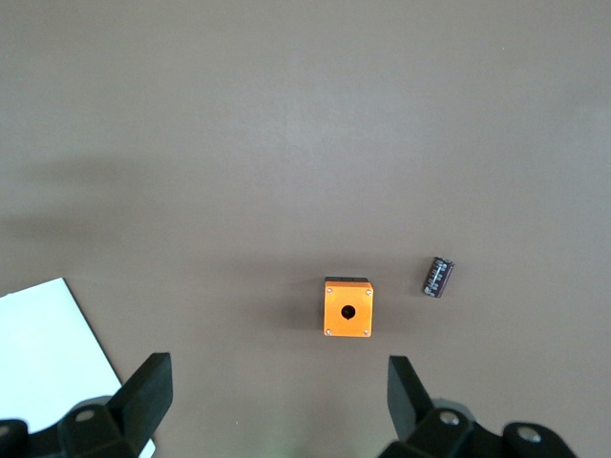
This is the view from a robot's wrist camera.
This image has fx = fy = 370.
From the fingertips, how far forward (along the gripper axis) is the box at column 347, row 307?
In the gripper's forward direction, the gap from the tips to the box at column 347, row 307 measures 0.392 m.
For alignment with the box at column 347, row 307, what lateral step should the arm take?
Seen from the wrist camera, the box at column 347, row 307 is offset from the fingertips by 0.076 m to the right.
